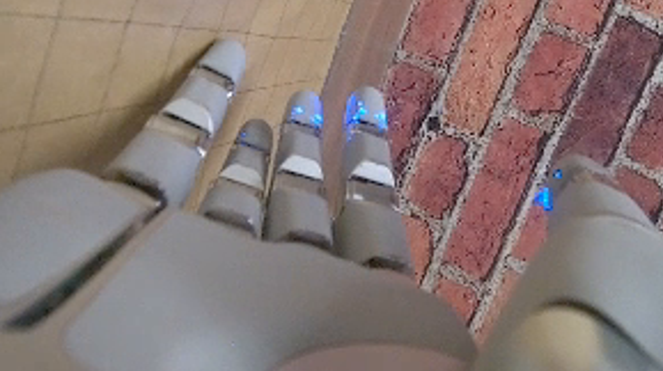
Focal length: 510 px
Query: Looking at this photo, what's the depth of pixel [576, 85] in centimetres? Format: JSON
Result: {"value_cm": 54.2}
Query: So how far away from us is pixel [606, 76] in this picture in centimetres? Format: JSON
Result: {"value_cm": 53.2}
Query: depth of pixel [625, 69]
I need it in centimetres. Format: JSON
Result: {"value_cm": 52.7}
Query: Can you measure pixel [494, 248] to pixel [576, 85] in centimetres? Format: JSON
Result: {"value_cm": 19.4}
